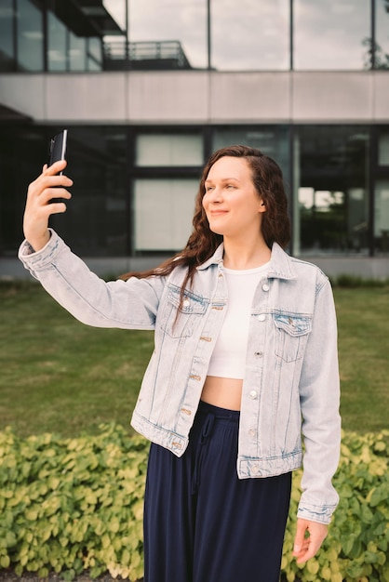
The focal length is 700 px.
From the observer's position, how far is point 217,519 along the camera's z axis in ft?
7.32

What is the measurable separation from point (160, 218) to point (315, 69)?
200 inches

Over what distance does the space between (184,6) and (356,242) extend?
6914mm

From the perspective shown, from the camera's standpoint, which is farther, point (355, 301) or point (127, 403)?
point (355, 301)

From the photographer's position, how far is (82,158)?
1664 cm

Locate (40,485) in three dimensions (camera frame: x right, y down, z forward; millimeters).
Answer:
(-845, 1070, 3844)

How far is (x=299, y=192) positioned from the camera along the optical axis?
17.0 metres

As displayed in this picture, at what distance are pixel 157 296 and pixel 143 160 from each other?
14801mm

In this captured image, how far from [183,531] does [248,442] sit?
374 mm

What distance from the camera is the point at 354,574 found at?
325cm

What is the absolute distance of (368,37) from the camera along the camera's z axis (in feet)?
54.1

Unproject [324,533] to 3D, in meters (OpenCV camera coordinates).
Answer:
(0.43, 0.81, 2.34)

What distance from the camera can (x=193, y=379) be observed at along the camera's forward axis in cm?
225

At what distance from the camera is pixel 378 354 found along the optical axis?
872cm

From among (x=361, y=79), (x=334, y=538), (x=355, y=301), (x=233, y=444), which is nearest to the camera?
(x=233, y=444)

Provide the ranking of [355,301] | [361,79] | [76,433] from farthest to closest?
[361,79]
[355,301]
[76,433]

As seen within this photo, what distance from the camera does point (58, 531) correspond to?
3.56 m

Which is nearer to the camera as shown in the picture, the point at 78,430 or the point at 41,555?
the point at 41,555

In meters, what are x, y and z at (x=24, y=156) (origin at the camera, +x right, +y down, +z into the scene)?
(-4.05, -3.20, 16.69)

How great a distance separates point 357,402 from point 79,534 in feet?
12.0

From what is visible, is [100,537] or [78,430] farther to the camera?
[78,430]

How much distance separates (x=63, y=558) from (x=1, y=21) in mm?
15440

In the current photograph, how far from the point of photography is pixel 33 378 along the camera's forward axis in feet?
25.0
